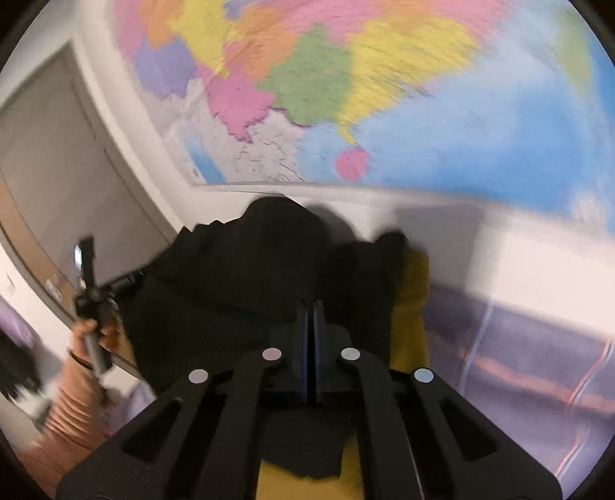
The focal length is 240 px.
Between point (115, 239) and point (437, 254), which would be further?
point (115, 239)

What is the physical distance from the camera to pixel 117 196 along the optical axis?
3.069 feet

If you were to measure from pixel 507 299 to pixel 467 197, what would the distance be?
12.3cm

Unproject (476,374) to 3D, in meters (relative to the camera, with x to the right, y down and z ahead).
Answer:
(0.179, 0.132, 0.181)

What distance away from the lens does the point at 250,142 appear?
27.4 cm

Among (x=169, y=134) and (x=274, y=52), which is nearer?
(x=274, y=52)

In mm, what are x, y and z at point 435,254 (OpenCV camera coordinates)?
(121, 4, 204)

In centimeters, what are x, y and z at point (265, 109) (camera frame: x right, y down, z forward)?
(-4.4, -14.5, 21.1)

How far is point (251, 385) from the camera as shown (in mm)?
62

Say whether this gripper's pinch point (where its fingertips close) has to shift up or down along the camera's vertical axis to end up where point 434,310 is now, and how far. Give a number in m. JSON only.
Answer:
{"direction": "down", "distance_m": 0.032}

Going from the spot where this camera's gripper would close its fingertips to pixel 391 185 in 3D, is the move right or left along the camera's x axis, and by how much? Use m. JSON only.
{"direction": "right", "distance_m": 0.068}

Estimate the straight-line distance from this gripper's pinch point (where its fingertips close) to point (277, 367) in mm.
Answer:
58

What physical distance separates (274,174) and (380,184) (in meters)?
0.15

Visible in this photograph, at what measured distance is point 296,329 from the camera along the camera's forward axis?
94 mm

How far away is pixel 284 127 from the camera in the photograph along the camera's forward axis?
0.702 ft

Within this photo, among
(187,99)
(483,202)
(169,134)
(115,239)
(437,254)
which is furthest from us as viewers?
(115,239)

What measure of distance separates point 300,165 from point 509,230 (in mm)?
209

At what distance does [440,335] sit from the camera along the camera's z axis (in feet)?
0.77

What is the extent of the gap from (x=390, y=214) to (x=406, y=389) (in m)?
0.17

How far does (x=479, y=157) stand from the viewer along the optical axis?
110 millimetres

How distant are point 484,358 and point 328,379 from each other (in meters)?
0.23

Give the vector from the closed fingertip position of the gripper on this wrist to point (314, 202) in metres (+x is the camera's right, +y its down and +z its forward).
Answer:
(0.007, -0.093, 0.148)

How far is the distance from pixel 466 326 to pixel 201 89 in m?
0.44

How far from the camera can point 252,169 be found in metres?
0.32

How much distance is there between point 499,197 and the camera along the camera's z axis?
116 millimetres

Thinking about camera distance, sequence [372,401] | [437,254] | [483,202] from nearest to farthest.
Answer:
[372,401] → [483,202] → [437,254]

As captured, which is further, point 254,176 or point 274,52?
point 254,176
